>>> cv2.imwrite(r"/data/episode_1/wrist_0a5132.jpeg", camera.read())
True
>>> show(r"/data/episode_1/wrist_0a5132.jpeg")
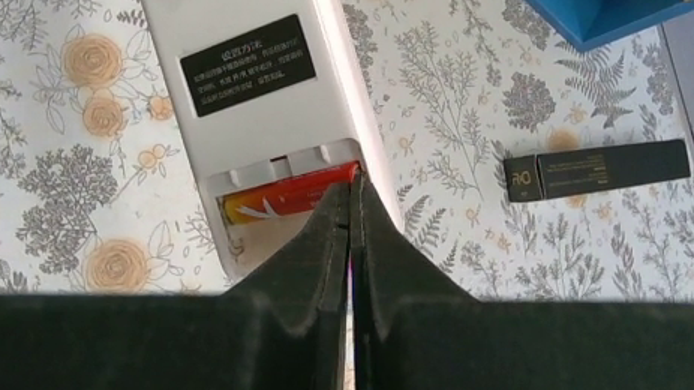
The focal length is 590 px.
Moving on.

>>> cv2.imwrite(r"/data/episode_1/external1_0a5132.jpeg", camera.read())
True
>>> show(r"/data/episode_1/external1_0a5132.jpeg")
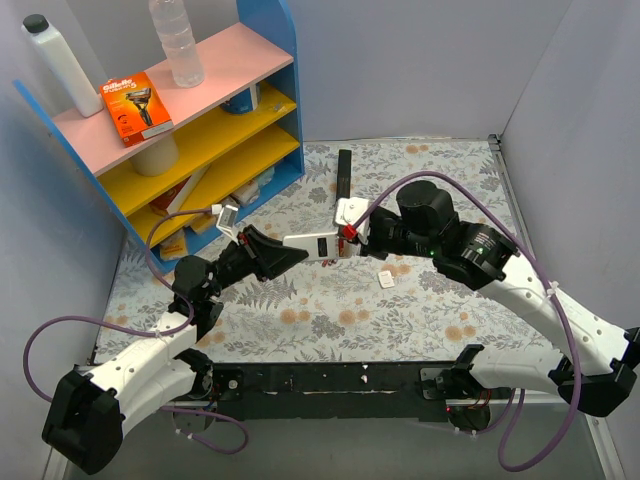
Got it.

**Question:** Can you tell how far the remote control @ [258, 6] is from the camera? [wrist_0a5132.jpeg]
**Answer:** 15.0 centimeters

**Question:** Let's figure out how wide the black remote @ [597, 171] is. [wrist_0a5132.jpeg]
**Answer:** 3.7 centimeters

